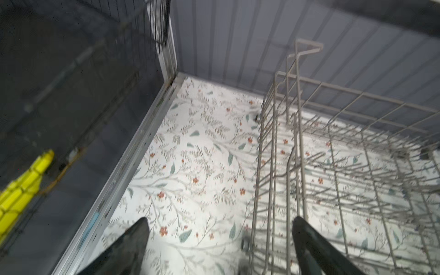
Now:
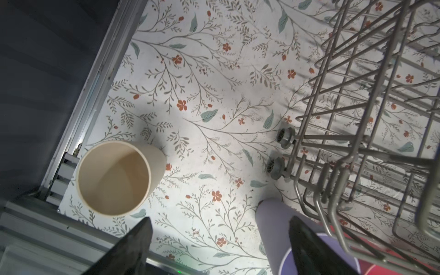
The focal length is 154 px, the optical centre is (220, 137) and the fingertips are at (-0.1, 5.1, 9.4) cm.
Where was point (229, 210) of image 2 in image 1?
out of view
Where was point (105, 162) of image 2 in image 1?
out of view
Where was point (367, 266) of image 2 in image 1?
out of view
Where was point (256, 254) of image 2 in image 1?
out of view
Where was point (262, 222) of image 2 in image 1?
out of view
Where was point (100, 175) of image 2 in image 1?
out of view
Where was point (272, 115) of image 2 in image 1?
[234, 226]
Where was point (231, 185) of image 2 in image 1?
out of view
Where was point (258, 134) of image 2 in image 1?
[226, 245]
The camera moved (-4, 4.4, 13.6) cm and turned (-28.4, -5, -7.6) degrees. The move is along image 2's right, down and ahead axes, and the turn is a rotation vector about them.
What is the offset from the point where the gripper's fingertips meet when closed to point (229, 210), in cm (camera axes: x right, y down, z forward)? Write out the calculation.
Same point in image 1: out of view, so can't triangulate
Depth ~ 27.9 cm
Right of the camera ~ 1.7 cm
Down from the camera ~ 12.4 cm
Offset = (right, down, depth) - fingertips = (1.7, 12.4, 27.9) - (-0.1, 5.1, 9.4) = (1.8, 7.3, 18.5) cm
Would the fingertips close on that exact spot? no
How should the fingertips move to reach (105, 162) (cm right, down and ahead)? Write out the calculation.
Same point in image 1: out of view, so can't triangulate
Depth ~ 20.4 cm
Right of the camera ~ -15.2 cm
Down from the camera ~ 3.1 cm
Offset = (right, down, depth) - fingertips = (-15.2, 3.1, 20.4) - (-0.1, 5.1, 9.4) = (-15.1, -2.0, 11.0) cm
Would the fingertips close on that exact spot? no
